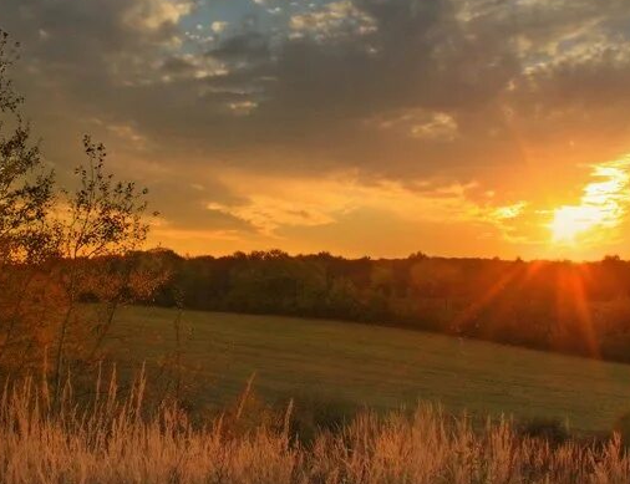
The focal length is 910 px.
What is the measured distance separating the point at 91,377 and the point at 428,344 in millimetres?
33781

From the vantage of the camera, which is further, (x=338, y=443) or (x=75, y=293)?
(x=75, y=293)

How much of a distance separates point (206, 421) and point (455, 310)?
125ft

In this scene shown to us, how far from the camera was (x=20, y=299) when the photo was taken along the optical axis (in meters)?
18.0

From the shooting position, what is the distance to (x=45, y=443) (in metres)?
8.46

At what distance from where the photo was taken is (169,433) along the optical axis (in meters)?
9.25

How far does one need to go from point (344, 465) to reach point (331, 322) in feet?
150

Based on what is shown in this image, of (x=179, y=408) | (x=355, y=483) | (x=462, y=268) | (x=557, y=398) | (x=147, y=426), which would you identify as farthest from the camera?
(x=462, y=268)

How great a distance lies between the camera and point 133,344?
2055 centimetres

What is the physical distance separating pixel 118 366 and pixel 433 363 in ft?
86.6

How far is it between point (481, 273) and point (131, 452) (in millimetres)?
50700

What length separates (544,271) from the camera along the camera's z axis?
5723 centimetres

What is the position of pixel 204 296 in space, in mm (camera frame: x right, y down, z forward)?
(-7106, 3533, 58128)

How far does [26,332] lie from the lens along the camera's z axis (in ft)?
60.5

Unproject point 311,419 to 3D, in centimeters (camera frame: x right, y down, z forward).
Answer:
(-10, 507, 2588)

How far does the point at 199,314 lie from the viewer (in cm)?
5460

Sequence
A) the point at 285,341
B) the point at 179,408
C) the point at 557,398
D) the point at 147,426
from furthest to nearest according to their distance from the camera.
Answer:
1. the point at 285,341
2. the point at 557,398
3. the point at 179,408
4. the point at 147,426

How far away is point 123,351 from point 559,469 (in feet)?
38.6

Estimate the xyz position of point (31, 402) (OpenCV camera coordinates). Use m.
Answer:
(-5.44, 3.09, 17.22)

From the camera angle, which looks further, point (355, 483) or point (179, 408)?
point (179, 408)

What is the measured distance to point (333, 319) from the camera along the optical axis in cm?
5687

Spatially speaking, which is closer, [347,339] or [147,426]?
[147,426]

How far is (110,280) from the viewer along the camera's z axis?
741 inches
